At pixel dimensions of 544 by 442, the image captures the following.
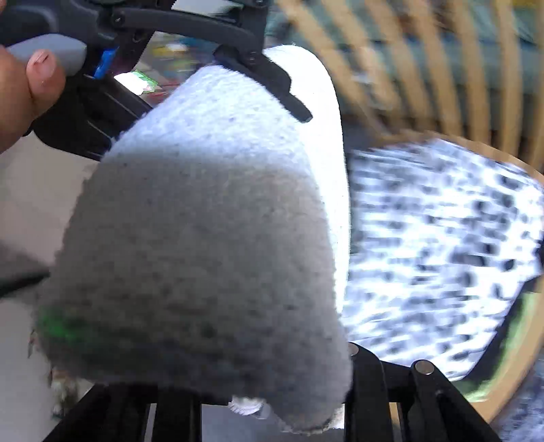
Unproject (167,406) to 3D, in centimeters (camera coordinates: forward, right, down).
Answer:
(4.3, -2.3, 3.9)

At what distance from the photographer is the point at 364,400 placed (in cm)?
4.5

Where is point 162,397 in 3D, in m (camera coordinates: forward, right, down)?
(0.046, -0.025, 0.038)

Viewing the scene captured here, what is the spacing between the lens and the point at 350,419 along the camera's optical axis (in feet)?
0.134

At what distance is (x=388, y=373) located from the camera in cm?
5.5

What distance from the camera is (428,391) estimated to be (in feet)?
0.143

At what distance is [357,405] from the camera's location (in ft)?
0.143

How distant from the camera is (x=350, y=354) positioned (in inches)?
2.42

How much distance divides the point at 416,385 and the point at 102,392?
0.079m

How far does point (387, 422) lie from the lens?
37 millimetres

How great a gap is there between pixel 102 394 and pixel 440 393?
85 mm

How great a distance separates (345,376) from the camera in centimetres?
5.3

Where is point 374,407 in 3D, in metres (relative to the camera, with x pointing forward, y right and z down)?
(0.042, 0.023, 0.038)

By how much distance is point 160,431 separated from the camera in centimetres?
3.5
